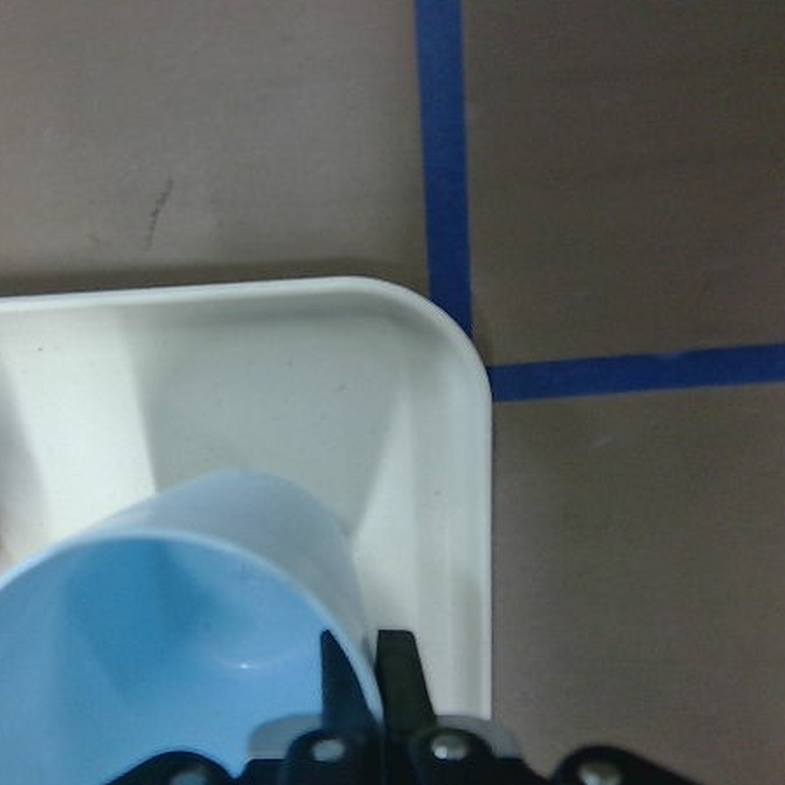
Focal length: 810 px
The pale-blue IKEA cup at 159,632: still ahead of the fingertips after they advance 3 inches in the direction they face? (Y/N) N
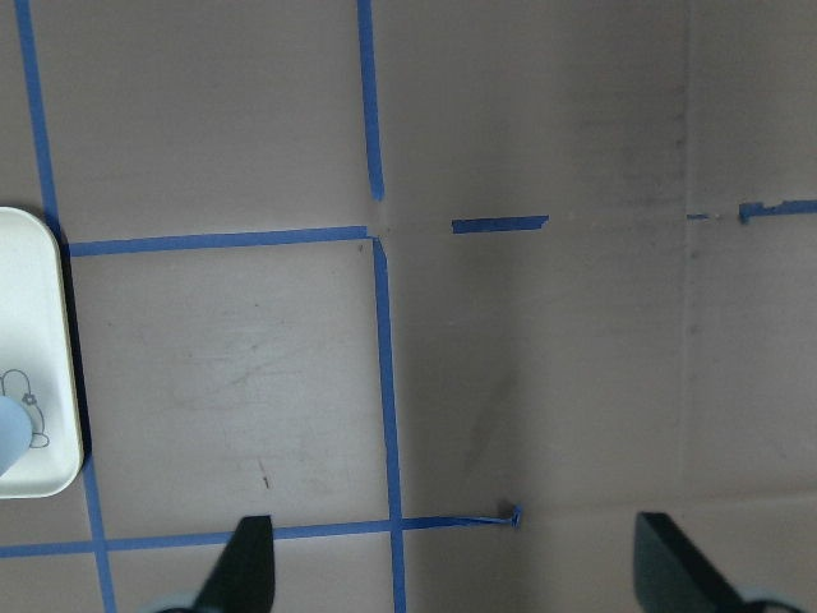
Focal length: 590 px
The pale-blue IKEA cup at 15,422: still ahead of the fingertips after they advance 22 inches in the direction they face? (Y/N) N
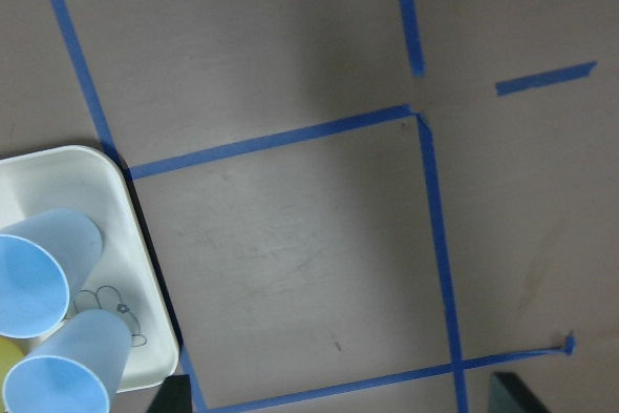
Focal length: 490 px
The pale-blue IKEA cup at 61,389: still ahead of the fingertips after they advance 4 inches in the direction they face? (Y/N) Y
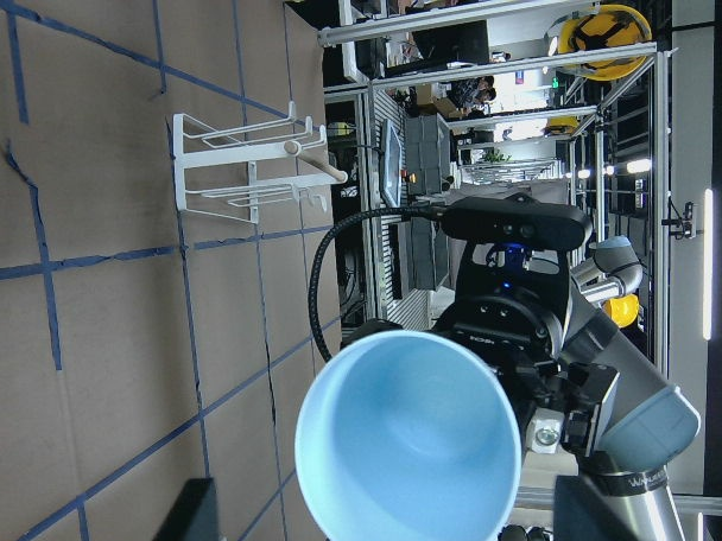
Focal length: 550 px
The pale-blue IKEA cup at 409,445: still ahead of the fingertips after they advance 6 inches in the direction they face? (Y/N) N
